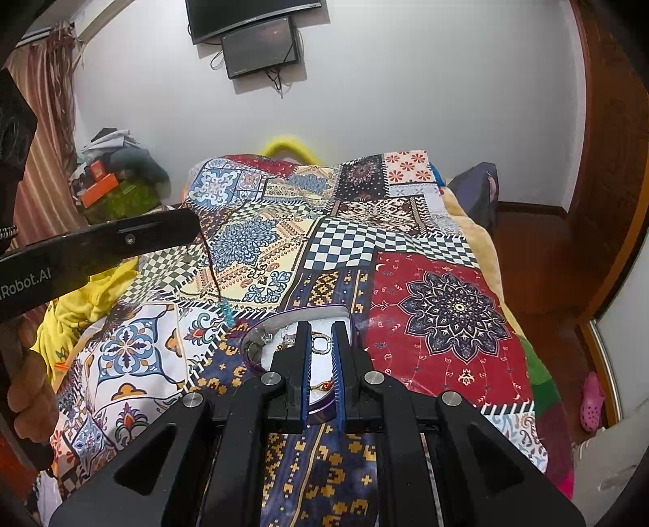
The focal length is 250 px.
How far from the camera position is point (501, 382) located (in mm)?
147

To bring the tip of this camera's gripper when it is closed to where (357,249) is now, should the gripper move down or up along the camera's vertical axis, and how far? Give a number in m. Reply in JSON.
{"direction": "up", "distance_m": 0.060}

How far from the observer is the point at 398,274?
267mm

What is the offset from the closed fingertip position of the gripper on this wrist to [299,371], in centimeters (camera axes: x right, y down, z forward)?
(-0.7, 0.0, -4.6)

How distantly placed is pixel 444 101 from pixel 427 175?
0.863 m

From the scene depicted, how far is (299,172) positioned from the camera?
0.726 m

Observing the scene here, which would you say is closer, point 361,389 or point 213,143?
point 361,389

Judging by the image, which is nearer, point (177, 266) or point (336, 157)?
point (177, 266)

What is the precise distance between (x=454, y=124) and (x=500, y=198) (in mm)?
622

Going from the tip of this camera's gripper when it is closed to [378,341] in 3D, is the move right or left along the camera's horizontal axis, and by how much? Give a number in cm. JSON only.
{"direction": "right", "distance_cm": 5.4}

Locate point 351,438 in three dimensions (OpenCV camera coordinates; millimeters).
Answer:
(24, 119, 145)

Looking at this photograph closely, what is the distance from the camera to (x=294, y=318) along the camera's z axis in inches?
8.84

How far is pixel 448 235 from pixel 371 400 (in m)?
0.391

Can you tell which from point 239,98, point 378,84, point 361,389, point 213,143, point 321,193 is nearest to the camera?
point 361,389

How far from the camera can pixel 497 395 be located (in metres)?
0.140

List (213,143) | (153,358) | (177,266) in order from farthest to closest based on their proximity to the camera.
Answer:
(213,143), (177,266), (153,358)

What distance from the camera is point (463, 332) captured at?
0.629ft

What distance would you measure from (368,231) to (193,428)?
0.345 meters

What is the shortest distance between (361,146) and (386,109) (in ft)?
0.864

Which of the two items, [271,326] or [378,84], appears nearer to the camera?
[271,326]

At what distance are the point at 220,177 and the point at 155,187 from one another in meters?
1.346

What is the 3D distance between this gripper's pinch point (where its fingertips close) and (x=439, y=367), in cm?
11.6

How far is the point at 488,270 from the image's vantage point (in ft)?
1.203

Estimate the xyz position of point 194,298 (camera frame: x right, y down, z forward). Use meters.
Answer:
(-0.164, 0.041, 0.307)

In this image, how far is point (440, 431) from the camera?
2.21 inches

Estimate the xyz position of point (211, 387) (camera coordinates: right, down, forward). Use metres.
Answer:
(-0.100, 0.113, 0.203)

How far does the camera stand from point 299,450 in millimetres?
146
